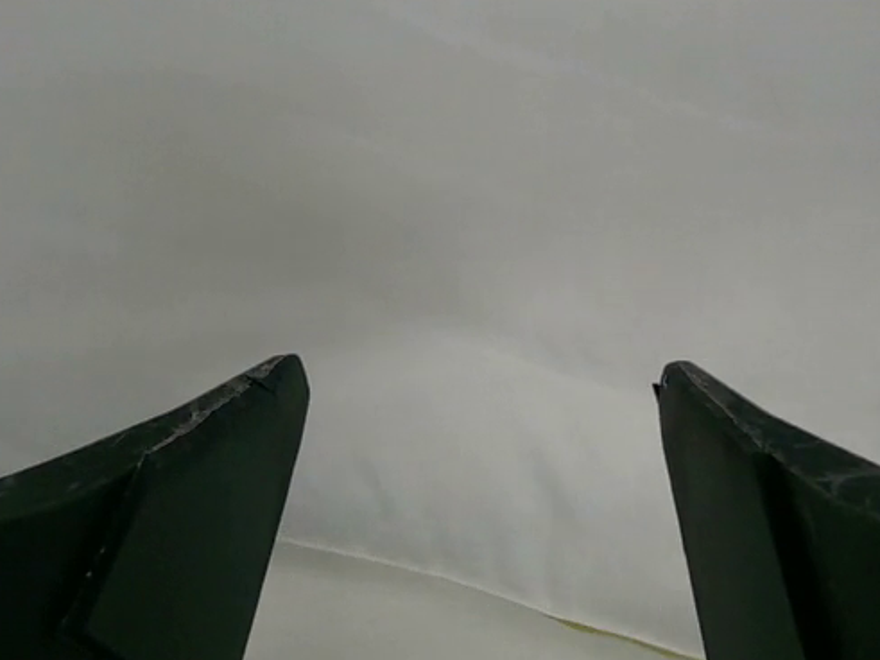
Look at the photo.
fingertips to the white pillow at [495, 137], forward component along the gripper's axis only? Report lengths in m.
About 0.170 meters.
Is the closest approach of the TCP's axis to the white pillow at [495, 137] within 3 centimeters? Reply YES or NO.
NO.
